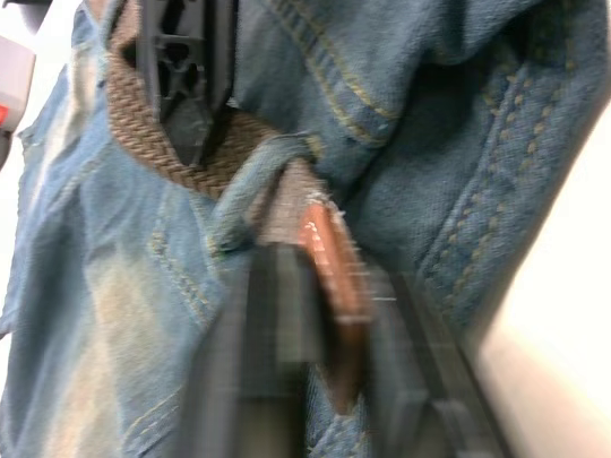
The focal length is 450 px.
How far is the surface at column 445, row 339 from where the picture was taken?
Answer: 6.6 cm
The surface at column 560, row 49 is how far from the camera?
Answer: 9.3 cm
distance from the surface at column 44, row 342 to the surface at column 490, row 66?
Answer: 31.6 cm
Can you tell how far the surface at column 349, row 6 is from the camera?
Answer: 12.4 cm
